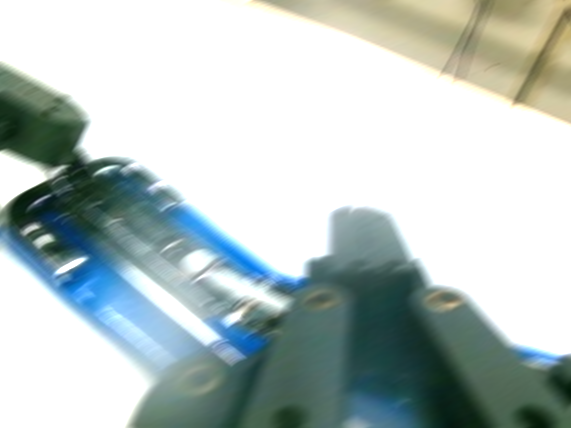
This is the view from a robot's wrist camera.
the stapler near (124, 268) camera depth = 134 mm
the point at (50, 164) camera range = 147 mm
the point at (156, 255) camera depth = 131 mm
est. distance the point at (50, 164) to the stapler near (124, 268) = 49 mm
